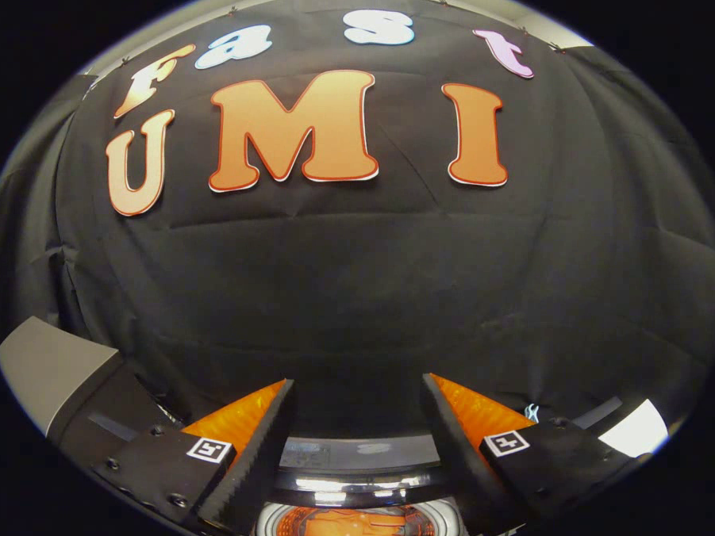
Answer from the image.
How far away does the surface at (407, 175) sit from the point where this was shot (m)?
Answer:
Depth: 0.506 m.
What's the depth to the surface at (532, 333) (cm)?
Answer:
66.7 cm, roughly.
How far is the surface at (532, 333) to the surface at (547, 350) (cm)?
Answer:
Close to 17.1 cm.
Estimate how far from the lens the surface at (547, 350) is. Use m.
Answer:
Maybe 0.702 m.
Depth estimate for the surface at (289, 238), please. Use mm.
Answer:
The depth is 542 mm.
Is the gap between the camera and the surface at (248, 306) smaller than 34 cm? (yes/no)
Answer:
no
